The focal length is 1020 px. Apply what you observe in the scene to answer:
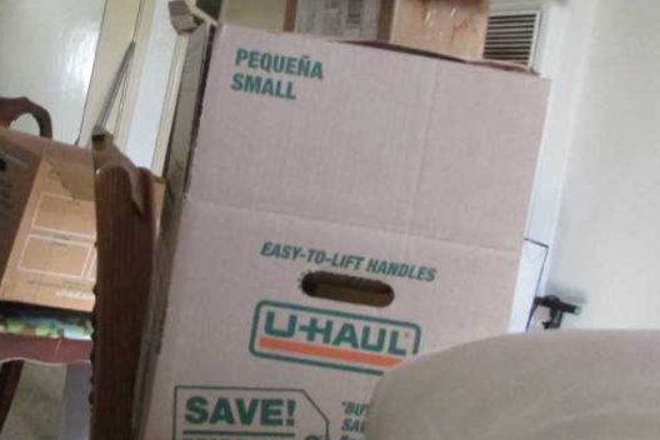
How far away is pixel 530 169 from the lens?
104 cm

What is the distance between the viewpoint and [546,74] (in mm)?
3495

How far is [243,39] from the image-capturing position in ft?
3.15

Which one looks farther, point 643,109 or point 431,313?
point 643,109

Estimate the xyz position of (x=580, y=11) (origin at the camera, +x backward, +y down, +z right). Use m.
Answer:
(-3.49, -0.70, 0.83)

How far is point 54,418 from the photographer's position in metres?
3.11

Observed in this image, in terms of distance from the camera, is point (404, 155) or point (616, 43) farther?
point (616, 43)

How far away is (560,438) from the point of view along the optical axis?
21.5 inches

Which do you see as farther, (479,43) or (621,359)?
(479,43)

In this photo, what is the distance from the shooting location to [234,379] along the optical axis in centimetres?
99

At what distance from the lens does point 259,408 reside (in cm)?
100

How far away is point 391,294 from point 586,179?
8.29 feet

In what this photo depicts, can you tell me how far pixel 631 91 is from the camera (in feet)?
10.9

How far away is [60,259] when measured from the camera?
2299 mm

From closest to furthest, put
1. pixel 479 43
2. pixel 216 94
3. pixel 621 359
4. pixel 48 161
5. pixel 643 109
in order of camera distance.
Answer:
pixel 621 359
pixel 216 94
pixel 479 43
pixel 48 161
pixel 643 109

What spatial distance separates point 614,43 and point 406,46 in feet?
8.38

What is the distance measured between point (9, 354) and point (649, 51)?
2.17 meters

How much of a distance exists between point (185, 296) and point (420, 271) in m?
0.23

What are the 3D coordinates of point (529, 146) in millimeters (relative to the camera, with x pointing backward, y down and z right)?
(-1033, -74, 194)

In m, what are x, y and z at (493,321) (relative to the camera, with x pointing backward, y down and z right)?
(-1.06, 0.10, 0.16)

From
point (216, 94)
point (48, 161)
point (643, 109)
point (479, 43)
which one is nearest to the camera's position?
point (216, 94)

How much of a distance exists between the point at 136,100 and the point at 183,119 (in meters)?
3.14

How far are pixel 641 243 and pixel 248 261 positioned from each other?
245cm
